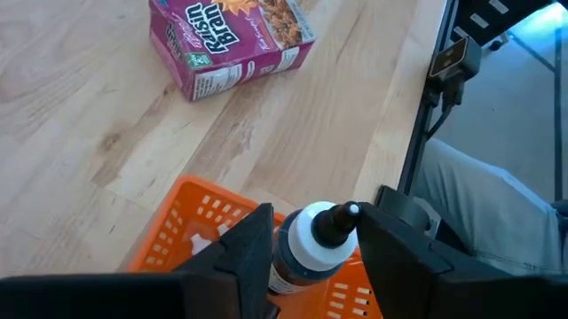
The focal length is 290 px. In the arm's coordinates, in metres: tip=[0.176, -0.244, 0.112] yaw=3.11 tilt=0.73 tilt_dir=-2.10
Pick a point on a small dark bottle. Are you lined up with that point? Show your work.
Small dark bottle: at (310, 248)
Spot straight below the gripper: (312, 212)
Gap right in the picture ≈ 0.000 m
Gap up in the picture ≈ -0.013 m
Picture right, in the arm's axes = (cos(yaw), sin(yaw)) = (cos(3.11), sin(3.11)) = (-1.000, 0.032)
Picture up, in the arm's axes = (-sin(yaw), cos(yaw)) = (-0.032, -1.000)
Move = gap right * picture right + gap up * picture up = 0.000 * (-1.000, 0.032) + (-0.013) * (-0.032, -1.000) = (0.000, 0.013) m
Target = tip + move = (0.176, -0.244) + (0.000, 0.013) = (0.176, -0.231) m
Distance to move = sqrt(0.000^2 + 0.013^2) = 0.013 m
Lined up (within 0.02 m)? 0.013 < 0.02, so yes
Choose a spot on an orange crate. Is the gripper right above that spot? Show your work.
Orange crate: at (192, 232)
Spot straight below the gripper: (312, 212)
Gap right in the picture ≈ -0.034 m
Gap up in the picture ≈ -0.004 m
Picture right, in the arm's axes = (cos(yaw), sin(yaw)) = (cos(3.11), sin(3.11)) = (-1.000, 0.032)
Picture up, in the arm's axes = (-sin(yaw), cos(yaw)) = (-0.032, -1.000)
Move = gap right * picture right + gap up * picture up = -0.034 * (-1.000, 0.032) + (-0.004) * (-0.032, -1.000) = (0.034, 0.003) m
Target = tip + move = (0.176, -0.244) + (0.034, 0.003) = (0.210, -0.241) m
Distance to move = sqrt(0.034^2 + 0.003^2) = 0.034 m
Lined up (within 0.02 m)? 0.034 >= 0.02, so no
